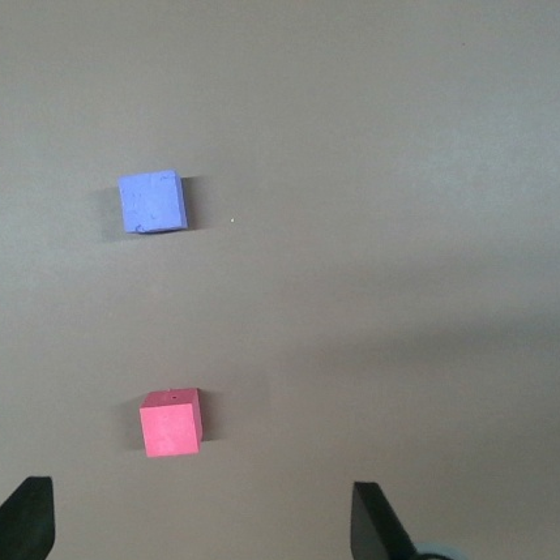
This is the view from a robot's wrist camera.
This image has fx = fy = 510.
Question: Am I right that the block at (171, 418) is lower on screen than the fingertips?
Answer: No.

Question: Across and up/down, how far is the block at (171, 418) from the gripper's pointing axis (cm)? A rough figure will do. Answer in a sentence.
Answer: Shift 6 cm to the left and 8 cm down.

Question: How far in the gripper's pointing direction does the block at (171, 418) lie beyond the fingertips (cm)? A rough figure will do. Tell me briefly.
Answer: Around 40 cm to go.

